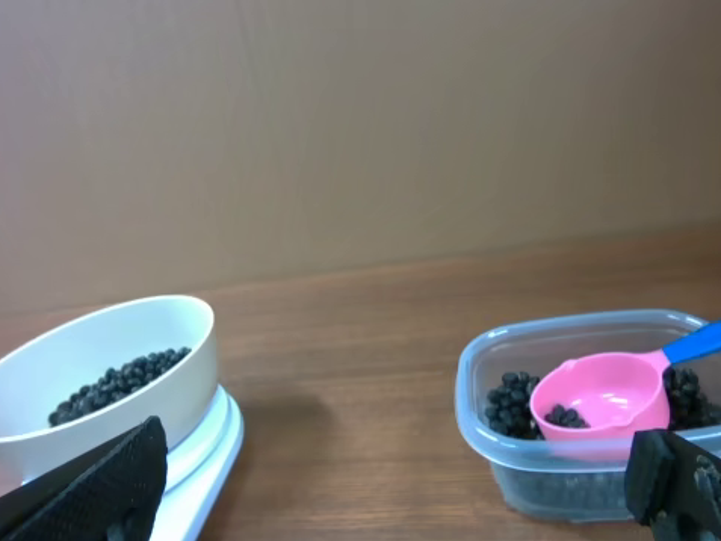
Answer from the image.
Q: How far apart are the fingertips and the scoop? (Unit: meters) Digits only.
A: 0.229
Q: My fingers vs the white bowl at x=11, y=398: how far apart, left to right? (Unit: meters)
A: left by 0.286
Q: Along the approach direction, how far must the gripper still advance to reach the white bowl? (Unit: meters) Digits only.
A: 0.207
